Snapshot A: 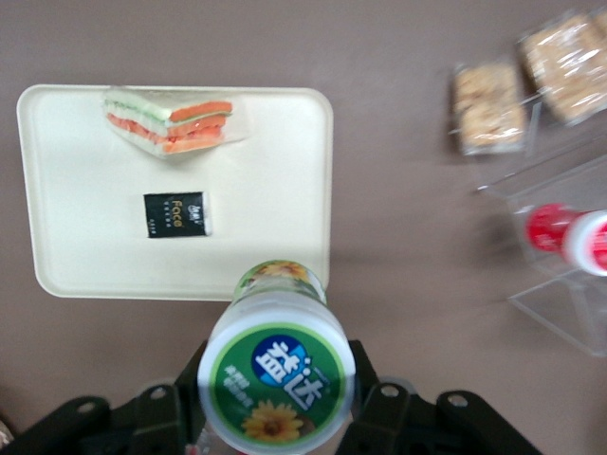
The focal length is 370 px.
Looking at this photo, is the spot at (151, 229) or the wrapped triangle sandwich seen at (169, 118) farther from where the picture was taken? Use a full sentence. Of the spot at (151, 229) and the wrapped triangle sandwich seen at (169, 118), the more distant from the viewpoint is the spot at (151, 229).
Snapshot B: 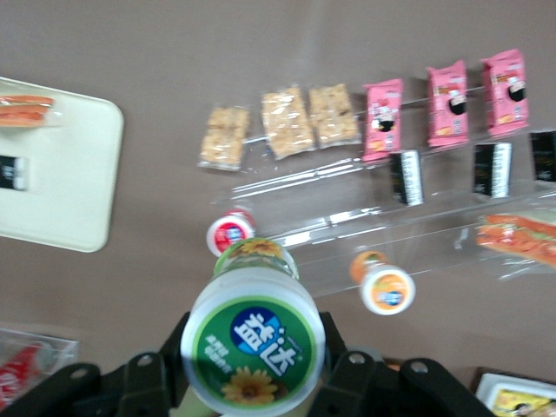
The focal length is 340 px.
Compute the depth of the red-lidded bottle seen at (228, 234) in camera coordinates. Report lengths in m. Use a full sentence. The camera sees the red-lidded bottle seen at (228, 234) at a depth of 0.424 meters.
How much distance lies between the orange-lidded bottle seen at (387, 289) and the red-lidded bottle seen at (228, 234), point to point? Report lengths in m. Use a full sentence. Taking depth into account, the orange-lidded bottle seen at (387, 289) and the red-lidded bottle seen at (228, 234) are 0.201 meters apart.
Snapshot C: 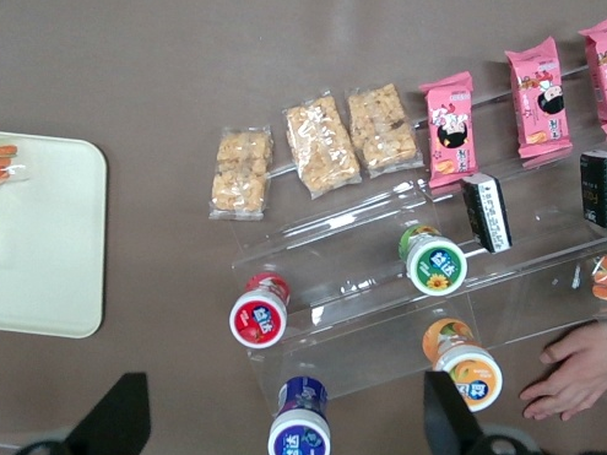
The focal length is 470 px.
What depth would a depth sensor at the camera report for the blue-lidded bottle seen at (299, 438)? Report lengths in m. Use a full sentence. The blue-lidded bottle seen at (299, 438) lies at roughly 0.414 meters from the camera.
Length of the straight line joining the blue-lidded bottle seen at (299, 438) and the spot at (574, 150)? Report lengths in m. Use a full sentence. The Euclidean distance from the blue-lidded bottle seen at (299, 438) to the spot at (574, 150) measures 0.473 meters.
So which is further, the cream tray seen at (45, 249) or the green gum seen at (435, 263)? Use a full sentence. For the cream tray seen at (45, 249) versus the green gum seen at (435, 263), the deeper object is the cream tray.
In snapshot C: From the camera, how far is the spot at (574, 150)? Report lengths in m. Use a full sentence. The camera sees the spot at (574, 150) at a depth of 0.577 meters.
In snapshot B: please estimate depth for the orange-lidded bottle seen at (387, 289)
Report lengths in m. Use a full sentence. Along the camera's viewing axis, the orange-lidded bottle seen at (387, 289) is 0.373 meters out.
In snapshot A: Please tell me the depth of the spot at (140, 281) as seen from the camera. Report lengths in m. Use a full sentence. Along the camera's viewing axis, the spot at (140, 281) is 0.481 meters out.
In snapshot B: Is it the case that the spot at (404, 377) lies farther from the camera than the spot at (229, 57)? Nope.
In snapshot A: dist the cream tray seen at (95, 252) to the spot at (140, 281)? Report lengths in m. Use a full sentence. A string stretched from the cream tray seen at (95, 252) to the spot at (140, 281) would measure 0.069 meters.
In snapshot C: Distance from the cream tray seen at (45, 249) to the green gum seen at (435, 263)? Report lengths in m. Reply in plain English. Straight-line distance, the green gum seen at (435, 263) to the cream tray seen at (45, 249): 0.503 meters.
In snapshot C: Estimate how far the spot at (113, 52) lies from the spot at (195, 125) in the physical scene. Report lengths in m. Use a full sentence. The segment joining the spot at (195, 125) and the spot at (113, 52) has a length of 0.134 meters.
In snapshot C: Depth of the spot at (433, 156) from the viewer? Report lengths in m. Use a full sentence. The spot at (433, 156) lies at roughly 0.527 meters from the camera.
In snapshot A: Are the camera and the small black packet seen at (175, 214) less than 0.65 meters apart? Yep.
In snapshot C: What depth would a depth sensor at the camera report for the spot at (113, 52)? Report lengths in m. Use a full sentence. The spot at (113, 52) is at a depth of 0.586 meters.
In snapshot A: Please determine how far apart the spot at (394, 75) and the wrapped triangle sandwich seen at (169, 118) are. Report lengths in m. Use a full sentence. As the crow flies, the spot at (394, 75) to the wrapped triangle sandwich seen at (169, 118) is 0.263 meters.
